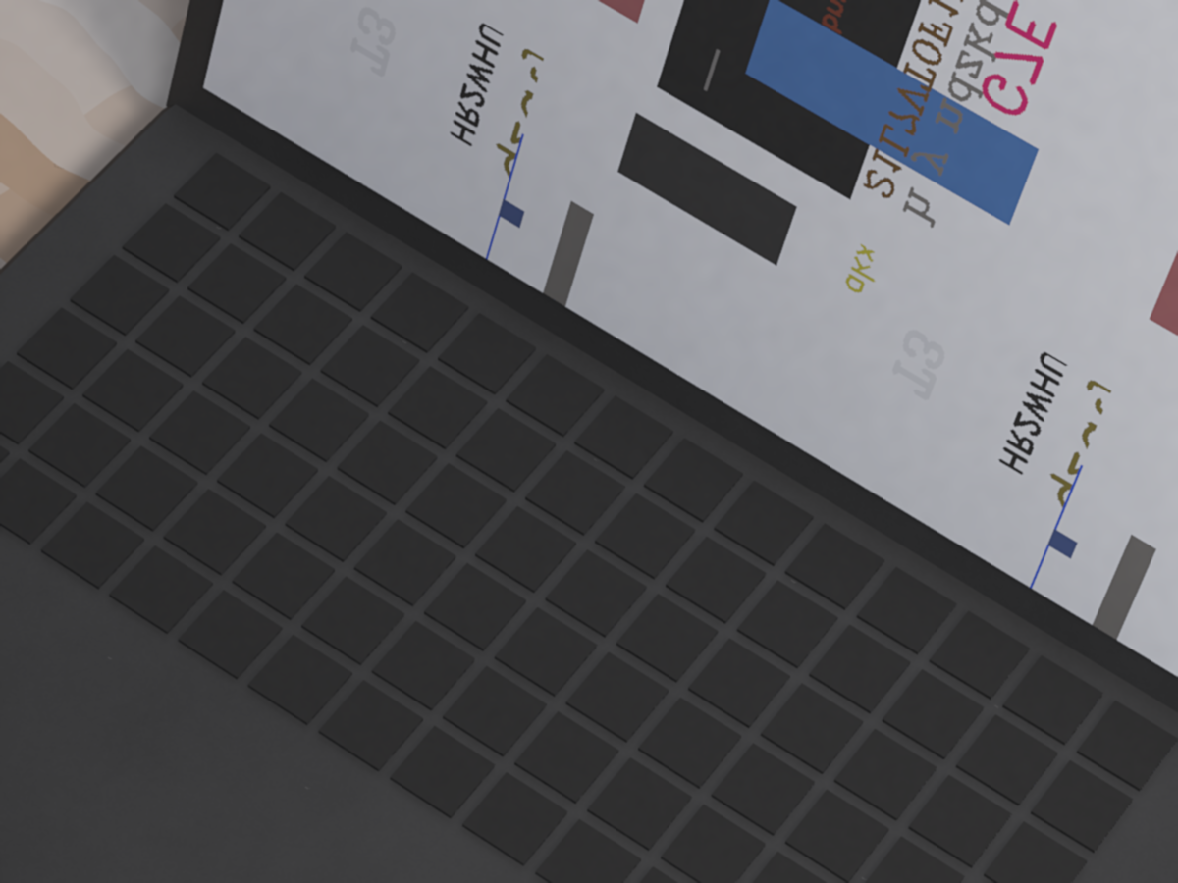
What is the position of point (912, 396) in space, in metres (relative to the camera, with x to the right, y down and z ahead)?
(0.070, -0.010, 0.954)

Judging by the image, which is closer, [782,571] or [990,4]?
[990,4]

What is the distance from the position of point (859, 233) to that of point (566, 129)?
7.4cm

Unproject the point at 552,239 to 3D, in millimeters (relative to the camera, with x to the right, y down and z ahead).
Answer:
(-8, -45, 989)

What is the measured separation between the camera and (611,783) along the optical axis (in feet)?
3.064

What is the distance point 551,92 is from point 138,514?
0.130m

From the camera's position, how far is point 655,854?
92.6 cm

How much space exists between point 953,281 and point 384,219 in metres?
0.150

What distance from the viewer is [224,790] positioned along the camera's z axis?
3.045ft

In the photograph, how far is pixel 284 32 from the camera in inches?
39.54

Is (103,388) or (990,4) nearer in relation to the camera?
(990,4)

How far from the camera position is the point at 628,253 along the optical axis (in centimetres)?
97.9

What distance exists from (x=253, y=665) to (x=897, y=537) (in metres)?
0.146

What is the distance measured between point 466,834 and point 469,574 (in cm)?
6.5

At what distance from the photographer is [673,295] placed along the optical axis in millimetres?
977

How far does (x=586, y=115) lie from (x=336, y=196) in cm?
7.9

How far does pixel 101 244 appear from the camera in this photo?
3.309ft

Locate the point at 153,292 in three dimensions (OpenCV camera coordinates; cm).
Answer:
(-9.9, -3.4, 100.0)

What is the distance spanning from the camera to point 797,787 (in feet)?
3.072

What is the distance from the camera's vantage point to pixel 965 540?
3.162 ft

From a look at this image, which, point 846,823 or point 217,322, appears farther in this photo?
point 217,322
